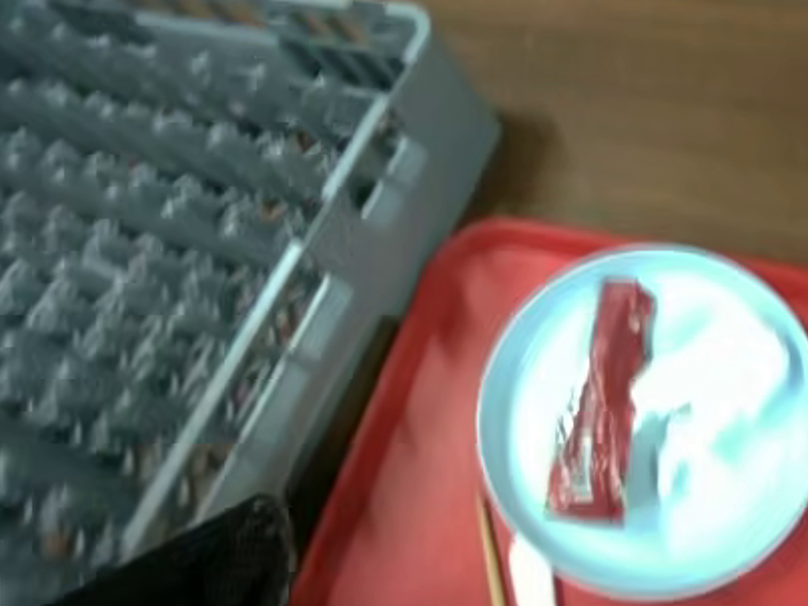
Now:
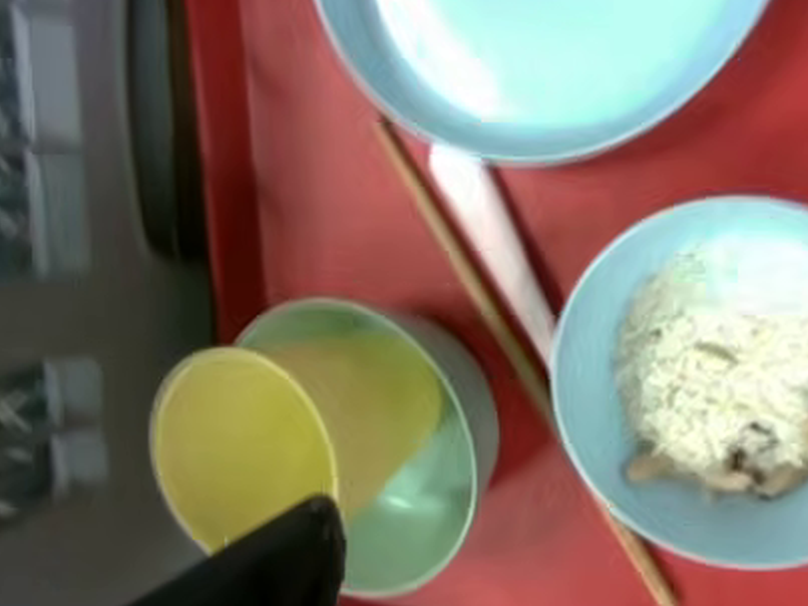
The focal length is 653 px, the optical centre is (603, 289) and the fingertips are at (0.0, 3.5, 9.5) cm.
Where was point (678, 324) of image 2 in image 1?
out of view
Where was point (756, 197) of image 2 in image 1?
out of view
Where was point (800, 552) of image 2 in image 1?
out of view
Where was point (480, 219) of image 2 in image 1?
out of view
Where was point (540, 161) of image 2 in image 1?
[596, 587]
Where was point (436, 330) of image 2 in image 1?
out of view
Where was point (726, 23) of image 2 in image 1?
[752, 539]
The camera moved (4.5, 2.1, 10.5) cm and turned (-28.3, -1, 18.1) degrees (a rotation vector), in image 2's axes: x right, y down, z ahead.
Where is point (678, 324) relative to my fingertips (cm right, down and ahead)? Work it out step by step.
Same point in image 1: out of view, so can't triangulate
Depth ≈ 24.5 cm
Right of the camera = (x - centre x) * depth / focal length = (678 - 603) * 24.5 / 653 = 2.8 cm
Down from the camera = (y - centre y) * depth / focal length = (324 - 289) * 24.5 / 653 = 1.3 cm
Offset = (right, down, depth) - fingertips = (2.8, 1.3, 24.5) - (0.0, 3.5, 9.5) = (2.8, -2.2, 15.0) cm
Between the fingers? no
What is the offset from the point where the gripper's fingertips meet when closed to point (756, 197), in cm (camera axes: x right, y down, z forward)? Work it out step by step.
Same point in image 1: out of view, so can't triangulate
Depth ≈ 22.0 cm
Right of the camera = (x - centre x) * depth / focal length = (756 - 603) * 22.0 / 653 = 5.2 cm
Down from the camera = (y - centre y) * depth / focal length = (197 - 289) * 22.0 / 653 = -3.1 cm
Offset = (right, down, depth) - fingertips = (5.2, -3.1, 22.0) - (0.0, 3.5, 9.5) = (5.2, -6.6, 12.5) cm
Between the fingers? no
